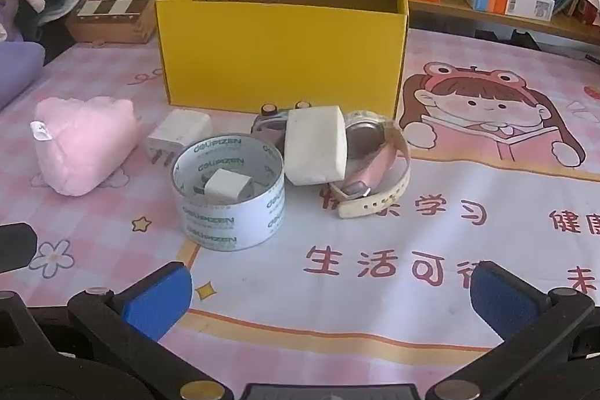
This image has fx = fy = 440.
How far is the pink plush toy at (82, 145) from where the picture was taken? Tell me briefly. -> The pink plush toy at (82, 145) sits 30 cm from the camera.
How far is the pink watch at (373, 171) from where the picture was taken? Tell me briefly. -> The pink watch at (373, 171) sits 33 cm from the camera.
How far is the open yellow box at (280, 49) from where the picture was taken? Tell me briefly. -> The open yellow box at (280, 49) sits 39 cm from the camera.
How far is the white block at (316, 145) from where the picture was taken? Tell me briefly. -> The white block at (316, 145) sits 31 cm from the camera.
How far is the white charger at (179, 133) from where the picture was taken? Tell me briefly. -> The white charger at (179, 133) sits 36 cm from the camera.
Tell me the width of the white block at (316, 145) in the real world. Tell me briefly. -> In reality, the white block at (316, 145) is 5 cm wide.
